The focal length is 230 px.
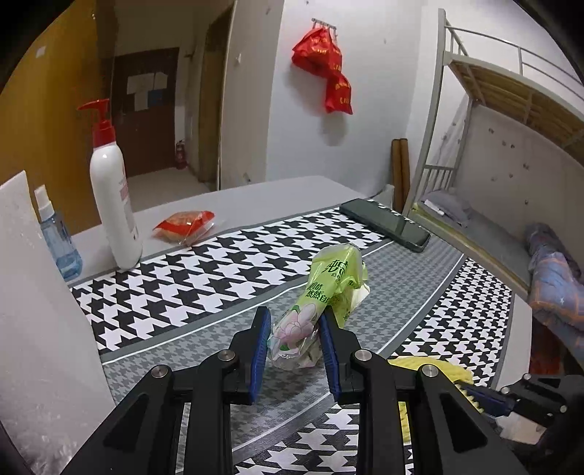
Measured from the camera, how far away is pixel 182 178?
266.5cm

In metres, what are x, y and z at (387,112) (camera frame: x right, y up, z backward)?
(0.823, 1.250, -1.571)

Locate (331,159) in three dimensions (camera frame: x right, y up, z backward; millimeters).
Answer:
(274, 691, -1526)

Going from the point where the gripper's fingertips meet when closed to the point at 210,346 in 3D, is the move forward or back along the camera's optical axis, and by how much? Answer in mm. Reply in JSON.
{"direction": "forward", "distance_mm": 34}

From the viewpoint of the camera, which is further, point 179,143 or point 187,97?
point 179,143

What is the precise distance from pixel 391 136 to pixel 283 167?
1234mm

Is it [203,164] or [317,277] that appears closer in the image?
[317,277]

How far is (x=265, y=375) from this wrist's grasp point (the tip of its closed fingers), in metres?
0.06

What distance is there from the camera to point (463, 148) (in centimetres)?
145.7

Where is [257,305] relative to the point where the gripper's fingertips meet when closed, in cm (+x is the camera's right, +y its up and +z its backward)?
(-3.4, -1.3, -7.7)

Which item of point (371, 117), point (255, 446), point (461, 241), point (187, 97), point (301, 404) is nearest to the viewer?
point (255, 446)

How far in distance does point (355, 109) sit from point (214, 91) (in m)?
1.63

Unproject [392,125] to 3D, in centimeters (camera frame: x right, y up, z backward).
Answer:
(92.2, 120.0, -170.3)

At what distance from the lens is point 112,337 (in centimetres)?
14.6

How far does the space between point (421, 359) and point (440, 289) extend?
5.02 inches

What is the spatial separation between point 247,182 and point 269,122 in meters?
0.52

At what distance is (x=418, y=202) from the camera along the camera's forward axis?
4.198ft

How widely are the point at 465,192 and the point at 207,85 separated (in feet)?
9.46

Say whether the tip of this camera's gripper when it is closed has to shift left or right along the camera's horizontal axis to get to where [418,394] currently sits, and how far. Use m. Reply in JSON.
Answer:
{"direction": "right", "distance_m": 0.044}

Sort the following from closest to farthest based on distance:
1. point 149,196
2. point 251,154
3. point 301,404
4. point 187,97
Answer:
point 301,404
point 251,154
point 149,196
point 187,97

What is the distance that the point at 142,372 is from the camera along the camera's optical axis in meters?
0.13

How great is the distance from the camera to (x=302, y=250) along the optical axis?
0.29 meters

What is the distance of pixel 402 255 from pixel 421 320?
0.12 metres

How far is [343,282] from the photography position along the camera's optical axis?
117mm

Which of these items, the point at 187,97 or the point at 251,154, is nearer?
the point at 251,154

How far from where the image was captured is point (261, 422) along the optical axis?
4.75 inches

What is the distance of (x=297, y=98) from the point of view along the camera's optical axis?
3.603 feet
